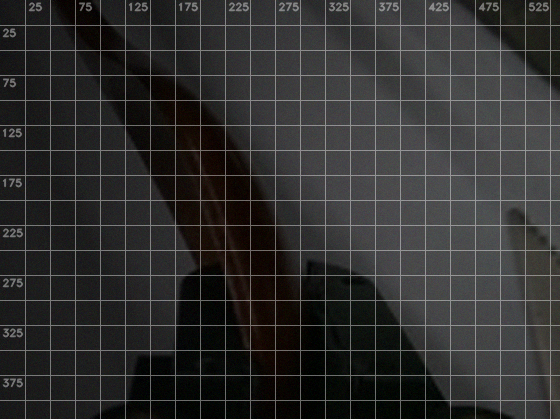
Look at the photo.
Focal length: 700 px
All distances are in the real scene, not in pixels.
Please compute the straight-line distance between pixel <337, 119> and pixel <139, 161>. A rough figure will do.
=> Approximately 2 inches.
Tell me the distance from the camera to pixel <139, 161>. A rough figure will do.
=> Approximately 7 inches.
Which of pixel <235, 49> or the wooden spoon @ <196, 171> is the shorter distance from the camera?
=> The wooden spoon @ <196, 171>.
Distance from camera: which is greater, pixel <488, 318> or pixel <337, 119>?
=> Pixel <337, 119>.
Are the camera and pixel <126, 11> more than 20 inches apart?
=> No.
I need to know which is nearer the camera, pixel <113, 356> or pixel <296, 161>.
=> Pixel <113, 356>.
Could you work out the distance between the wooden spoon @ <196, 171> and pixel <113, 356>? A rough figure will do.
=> Approximately 3 inches.
